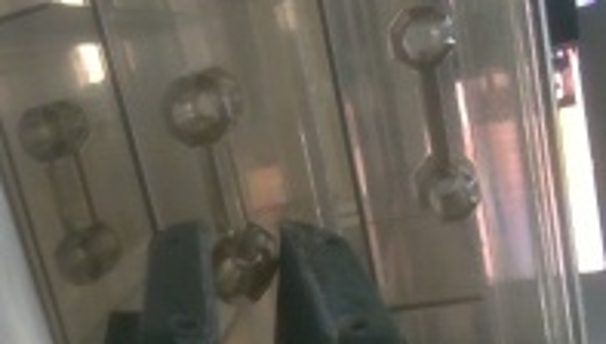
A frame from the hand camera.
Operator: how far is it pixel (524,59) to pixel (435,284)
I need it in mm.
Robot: 41
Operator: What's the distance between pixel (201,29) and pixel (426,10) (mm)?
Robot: 37
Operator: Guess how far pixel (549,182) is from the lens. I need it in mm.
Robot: 120
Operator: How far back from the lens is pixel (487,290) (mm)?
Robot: 125
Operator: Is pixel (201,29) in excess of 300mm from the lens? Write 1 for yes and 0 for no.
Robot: 0
